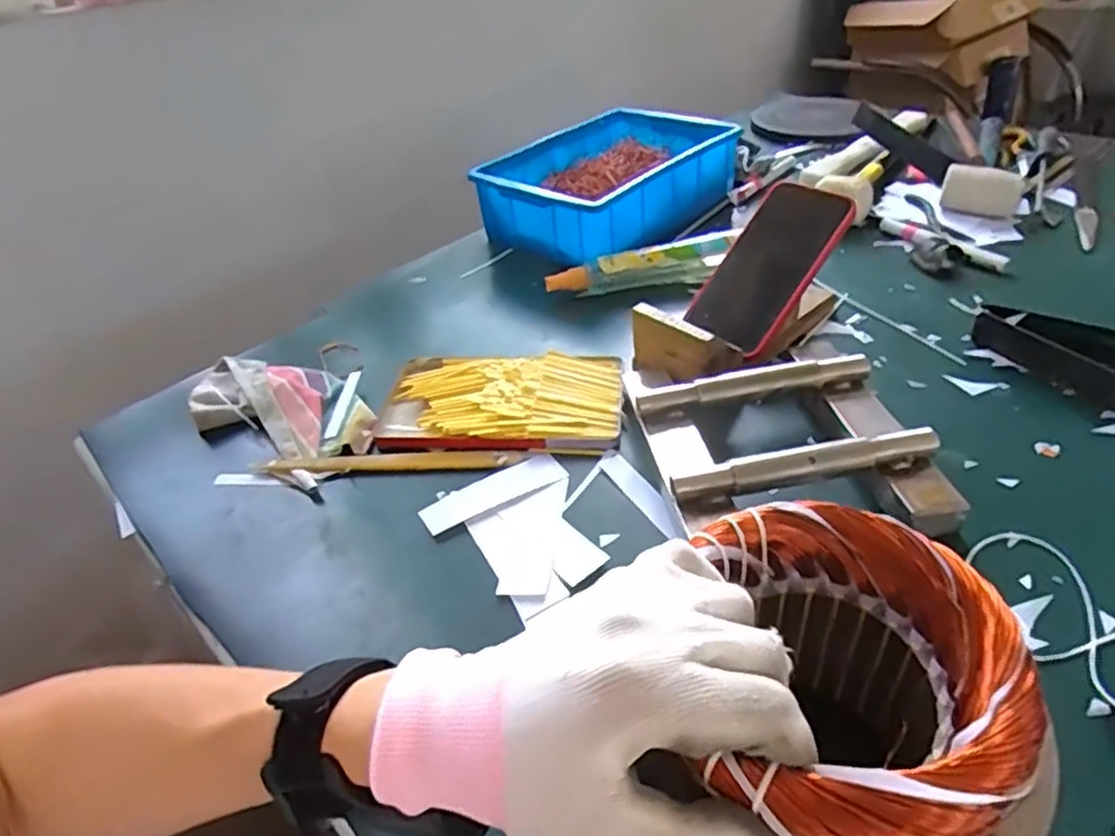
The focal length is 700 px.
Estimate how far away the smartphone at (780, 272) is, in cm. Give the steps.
Edges: (827, 191), (723, 341)
Real size parallel to the image plane ≈ 15.7 cm
Apparent size = √((827 - 723)² + (341 - 191)²) = 183 px
Depth = focal length · real size / apparent size = 700 · 15.7 / 183 = 60.1 cm
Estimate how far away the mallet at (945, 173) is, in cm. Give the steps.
Edges: (853, 122), (1021, 200)
Real size parallel to the image plane ≈ 22.6 cm
Apparent size = √((1021 - 853)² + (200 - 122)²) = 185 px
Depth = focal length · real size / apparent size = 700 · 22.6 / 185 = 85.5 cm
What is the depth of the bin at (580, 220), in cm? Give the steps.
Edges: (482, 217), (741, 135)
Real size parallel to the image plane ≈ 32.7 cm
Apparent size = √((741 - 482)² + (217 - 135)²) = 272 px
Depth = focal length · real size / apparent size = 700 · 32.7 / 272 = 84.2 cm
